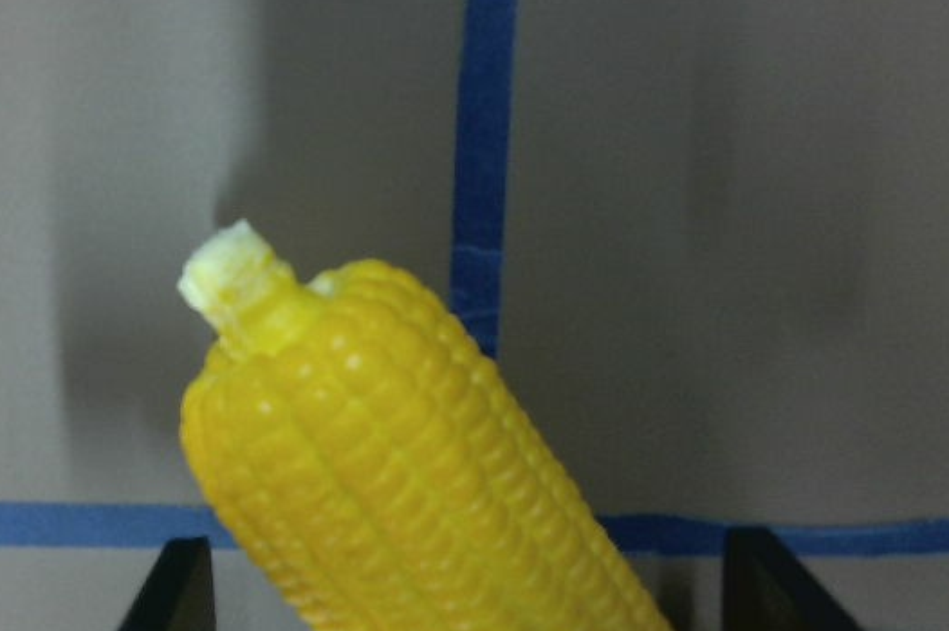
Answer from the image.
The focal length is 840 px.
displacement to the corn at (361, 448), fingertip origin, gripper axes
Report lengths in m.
0.017 to the left, 0.034 up and 0.038 back

